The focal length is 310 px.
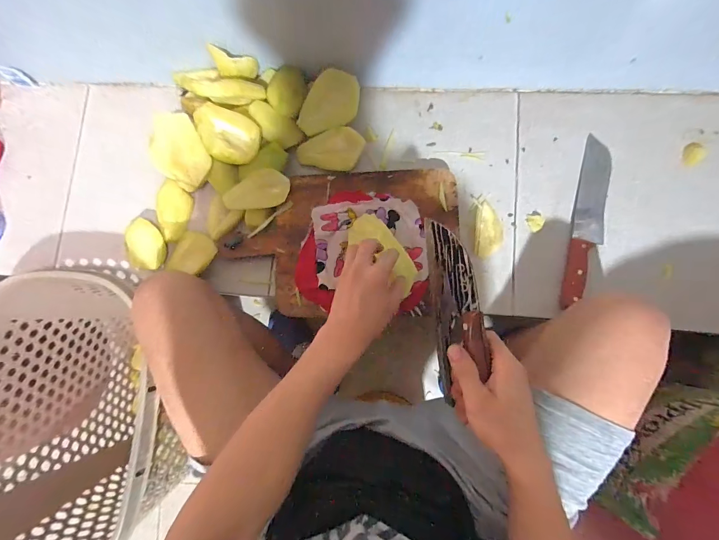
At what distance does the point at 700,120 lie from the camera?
0.510 m

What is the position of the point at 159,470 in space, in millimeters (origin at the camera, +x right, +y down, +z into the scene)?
(-324, 324, 504)

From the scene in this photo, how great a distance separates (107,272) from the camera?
55.5 cm

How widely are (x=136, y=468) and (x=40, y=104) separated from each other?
28.02 inches

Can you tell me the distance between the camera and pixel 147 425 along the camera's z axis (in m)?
0.455

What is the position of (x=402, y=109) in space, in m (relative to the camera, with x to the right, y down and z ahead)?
(0.076, -0.283, 0.549)

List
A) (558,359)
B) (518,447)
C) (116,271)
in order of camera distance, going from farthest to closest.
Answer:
(116,271) > (558,359) > (518,447)

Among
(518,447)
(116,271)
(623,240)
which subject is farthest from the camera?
(116,271)

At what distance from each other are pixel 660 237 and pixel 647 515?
39.7 centimetres

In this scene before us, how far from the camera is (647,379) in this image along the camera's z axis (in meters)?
0.347

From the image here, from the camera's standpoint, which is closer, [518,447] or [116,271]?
[518,447]

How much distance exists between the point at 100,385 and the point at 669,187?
1183mm

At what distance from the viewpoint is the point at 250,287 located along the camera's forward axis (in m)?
0.515

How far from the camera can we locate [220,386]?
443 millimetres

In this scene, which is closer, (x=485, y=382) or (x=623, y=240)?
(x=485, y=382)

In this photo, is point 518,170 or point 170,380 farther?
point 518,170

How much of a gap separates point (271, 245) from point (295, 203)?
80 millimetres

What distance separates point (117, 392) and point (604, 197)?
3.572 feet

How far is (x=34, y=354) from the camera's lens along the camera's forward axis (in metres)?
0.575

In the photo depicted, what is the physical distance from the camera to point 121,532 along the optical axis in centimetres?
43.0

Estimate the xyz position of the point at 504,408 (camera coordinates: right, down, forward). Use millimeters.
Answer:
(140, 132, 299)

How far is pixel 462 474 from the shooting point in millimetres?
389

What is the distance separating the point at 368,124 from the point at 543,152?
0.980ft
